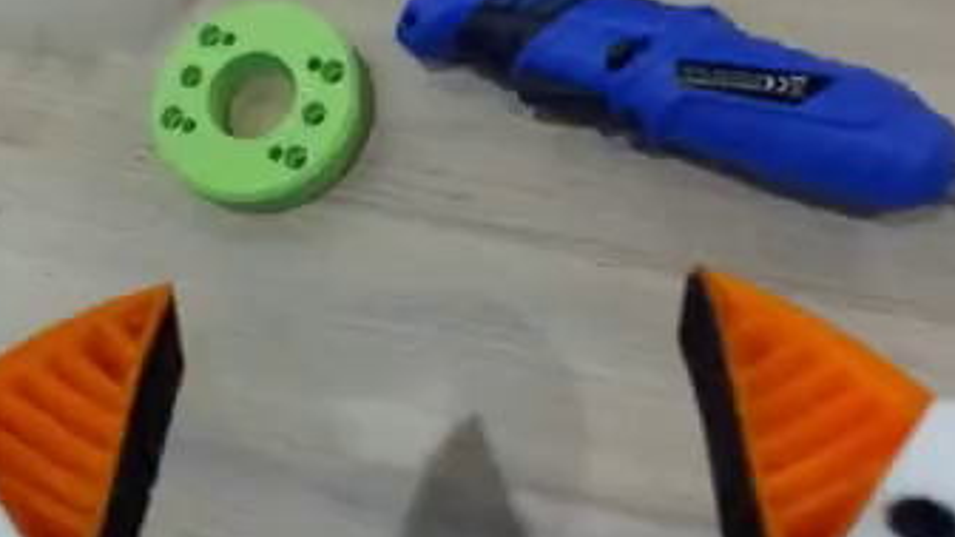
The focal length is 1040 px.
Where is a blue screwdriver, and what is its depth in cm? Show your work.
Position in the image: (615, 61)
Edges: (697, 159), (739, 29)
Apparent span = sqrt((739 - 697)^2 + (159 - 29)^2) = 137 px
True span: about 4.7 cm
Distance = focal length * true span / apparent span = 1040 * 4.7 / 137 = 35.7 cm
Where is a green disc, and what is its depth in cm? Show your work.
Position in the image: (268, 171)
Edges: (186, 181), (335, 32)
Apparent span = sqrt((335 - 186)^2 + (181 - 32)^2) = 211 px
True span: about 8.4 cm
Distance = focal length * true span / apparent span = 1040 * 8.4 / 211 = 41.4 cm
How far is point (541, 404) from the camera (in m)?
0.382
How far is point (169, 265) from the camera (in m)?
0.428
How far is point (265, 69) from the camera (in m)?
0.434
